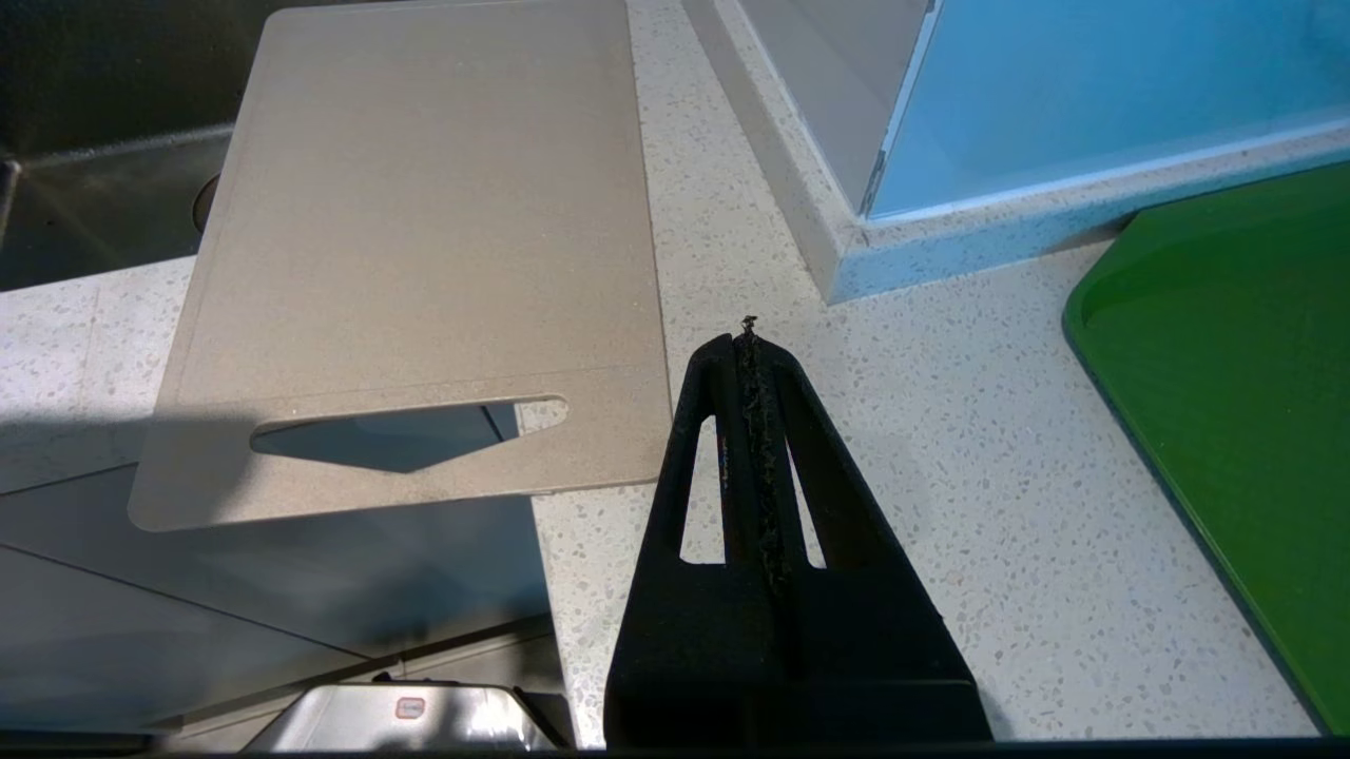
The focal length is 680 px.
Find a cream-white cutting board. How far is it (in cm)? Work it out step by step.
Position in the image: (422, 244)
Edge pixels: (193, 273), (650, 229)
Size in pixels = √((650 - 193)² + (273 - 229)²) = 459 px
True size ≈ 25.5 cm
Distance from the camera = focal length × true size / size in pixels = 680 × 25.5 / 459 = 37.8 cm
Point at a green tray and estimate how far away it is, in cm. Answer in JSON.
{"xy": [1235, 401], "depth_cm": 34.2}
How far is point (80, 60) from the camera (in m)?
0.64
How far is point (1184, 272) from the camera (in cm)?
37.3
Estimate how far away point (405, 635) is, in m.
0.94
